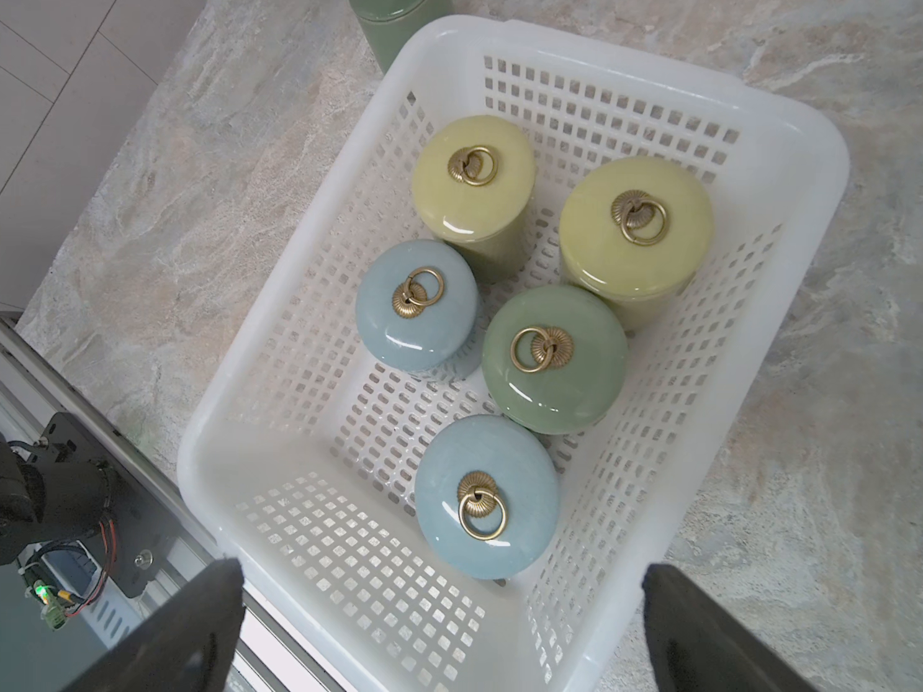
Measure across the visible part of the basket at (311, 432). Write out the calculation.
True size: about 26.9 cm
Opposite edges: (288, 244), (709, 463)
Size in pixels = sqrt((709 - 288)^2 + (463 - 244)^2) = 475 px
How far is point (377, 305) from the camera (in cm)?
27.0
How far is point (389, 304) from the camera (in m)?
0.268
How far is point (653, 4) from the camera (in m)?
0.368
